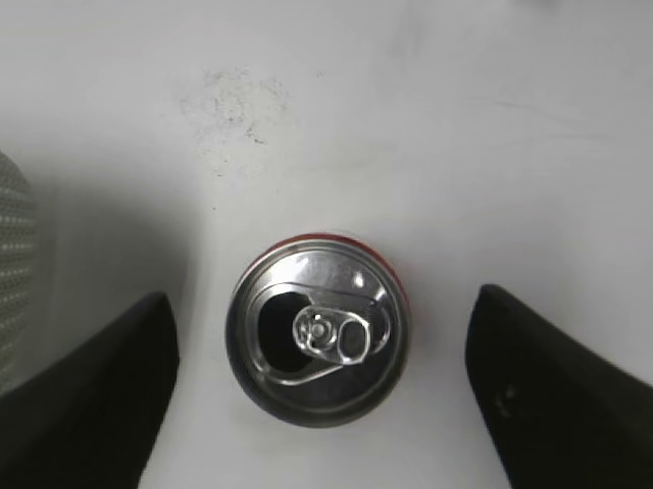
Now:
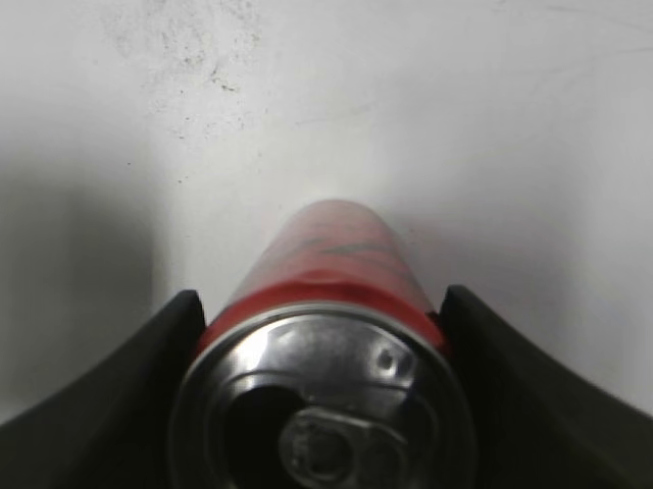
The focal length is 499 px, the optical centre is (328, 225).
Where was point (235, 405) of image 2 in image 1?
[266, 305]
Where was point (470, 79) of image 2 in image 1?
[439, 147]
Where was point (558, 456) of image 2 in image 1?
on the gripper
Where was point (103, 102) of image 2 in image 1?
[164, 145]
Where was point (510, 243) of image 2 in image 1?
[468, 274]
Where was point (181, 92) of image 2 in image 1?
[223, 142]
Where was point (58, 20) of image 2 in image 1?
[139, 85]
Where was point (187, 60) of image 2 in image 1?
[230, 119]
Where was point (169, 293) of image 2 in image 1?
[195, 297]
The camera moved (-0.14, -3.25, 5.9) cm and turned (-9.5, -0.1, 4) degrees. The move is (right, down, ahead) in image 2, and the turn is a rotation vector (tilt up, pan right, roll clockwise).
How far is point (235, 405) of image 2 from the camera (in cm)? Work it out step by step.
Match in image 1: (266, 305)
Lens distortion: small
Without the rotation = (266, 305) rotated by (9.5, 0.1, -4) degrees = (270, 226)
Shift in y = 226 − 405 = -179 px
Pixels from centre = 226 − 225 = 1 px
Depth = (focal length × move down − pixels from centre × move ahead) ÷ shift = (499 × (-3.25) − 1 × 5.9) ÷ (-179) = (-1621.75 − 5.9) ÷ (-179) = -1627.65 ÷ (-179) = 9.1 cm
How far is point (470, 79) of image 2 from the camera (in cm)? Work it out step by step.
Match in image 1: (439, 147)
Lens distortion: small
Without the rotation = (439, 147) rotated by (9.5, 0.1, -4) degrees = (436, 51)
Shift in x = 436 − 470 = -34 px
Pixels from centre = 436 − 328 = 108 px
Depth = (focal length × move right − pixels from centre × move ahead) ÷ shift = (499 × (-0.14) − 108 × 5.9) ÷ (-34) = (-69.86 − 637.2) ÷ (-34) = -707.06 ÷ (-34) = 20.8 cm
